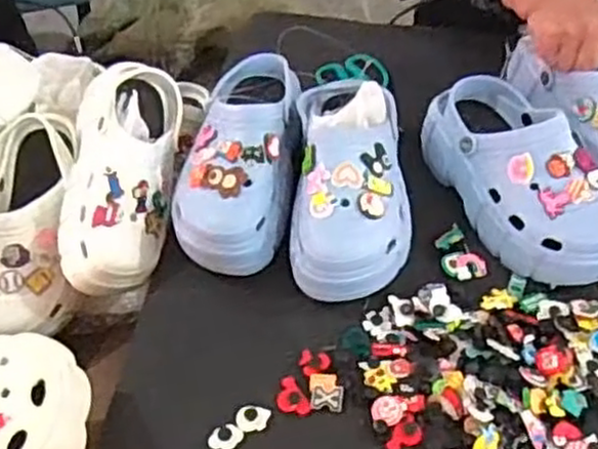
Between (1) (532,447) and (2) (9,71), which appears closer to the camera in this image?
(1) (532,447)

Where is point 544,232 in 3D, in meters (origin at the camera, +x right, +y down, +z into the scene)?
(0.222, 0.007, 0.679)

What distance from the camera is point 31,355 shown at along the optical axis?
585mm

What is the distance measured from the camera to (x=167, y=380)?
647 millimetres

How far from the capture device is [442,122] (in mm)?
766

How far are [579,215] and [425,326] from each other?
17.0 cm

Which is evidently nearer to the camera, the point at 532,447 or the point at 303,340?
the point at 532,447

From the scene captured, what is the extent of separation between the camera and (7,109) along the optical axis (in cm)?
78.3

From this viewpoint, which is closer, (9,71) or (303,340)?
(303,340)

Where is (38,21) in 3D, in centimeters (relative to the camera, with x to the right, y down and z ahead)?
(-51.6, -40.2, 147.6)

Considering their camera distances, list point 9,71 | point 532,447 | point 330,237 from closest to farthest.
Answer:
1. point 532,447
2. point 330,237
3. point 9,71

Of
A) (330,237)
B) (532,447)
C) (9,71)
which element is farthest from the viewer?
(9,71)

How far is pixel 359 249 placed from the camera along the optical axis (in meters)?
0.67

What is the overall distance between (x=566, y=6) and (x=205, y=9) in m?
0.66

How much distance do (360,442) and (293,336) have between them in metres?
0.11

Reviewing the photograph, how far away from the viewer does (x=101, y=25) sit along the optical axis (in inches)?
54.37

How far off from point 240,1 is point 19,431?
883mm

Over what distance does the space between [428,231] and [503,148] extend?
0.367 feet

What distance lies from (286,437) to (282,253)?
0.18m

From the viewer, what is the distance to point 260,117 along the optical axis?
725mm

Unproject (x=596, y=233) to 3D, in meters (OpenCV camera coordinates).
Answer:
(0.269, 0.008, 0.679)

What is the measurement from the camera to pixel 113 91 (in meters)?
0.77

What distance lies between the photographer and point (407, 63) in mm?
928
